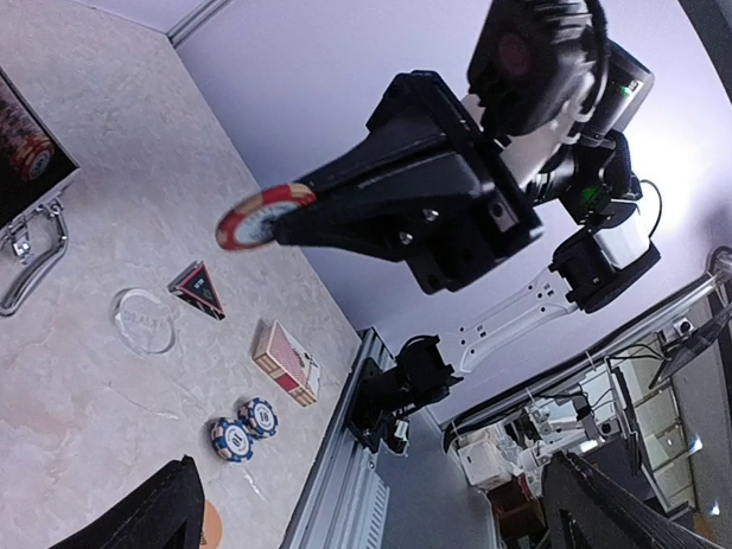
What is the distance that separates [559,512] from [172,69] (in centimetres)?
77.5

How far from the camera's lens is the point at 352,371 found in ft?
2.149

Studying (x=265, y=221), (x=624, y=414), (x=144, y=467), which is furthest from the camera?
(x=624, y=414)

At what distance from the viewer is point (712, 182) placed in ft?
2.051

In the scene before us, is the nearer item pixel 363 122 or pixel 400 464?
pixel 400 464

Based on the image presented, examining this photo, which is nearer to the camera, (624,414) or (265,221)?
(265,221)

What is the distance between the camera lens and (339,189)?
0.152 meters

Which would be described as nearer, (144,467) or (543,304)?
(144,467)

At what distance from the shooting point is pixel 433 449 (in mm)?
769

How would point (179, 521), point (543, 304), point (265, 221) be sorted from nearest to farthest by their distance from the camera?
point (179, 521), point (265, 221), point (543, 304)

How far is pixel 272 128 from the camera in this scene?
75.0 centimetres

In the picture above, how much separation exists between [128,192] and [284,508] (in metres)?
0.351

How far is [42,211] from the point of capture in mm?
243

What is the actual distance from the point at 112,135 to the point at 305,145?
40.4cm

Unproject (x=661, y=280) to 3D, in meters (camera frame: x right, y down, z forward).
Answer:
(0.604, 0.011, 0.711)

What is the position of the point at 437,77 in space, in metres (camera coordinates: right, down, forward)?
(0.035, -0.097, 0.190)

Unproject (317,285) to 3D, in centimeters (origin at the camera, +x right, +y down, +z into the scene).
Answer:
(-8.3, 1.8, 71.4)

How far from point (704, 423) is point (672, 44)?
5.178 meters

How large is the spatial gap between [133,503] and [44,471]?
195 millimetres

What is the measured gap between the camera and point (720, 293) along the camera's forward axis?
673 mm

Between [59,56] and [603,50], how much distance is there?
532 mm

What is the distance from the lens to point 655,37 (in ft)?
1.826

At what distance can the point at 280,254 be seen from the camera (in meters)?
0.647
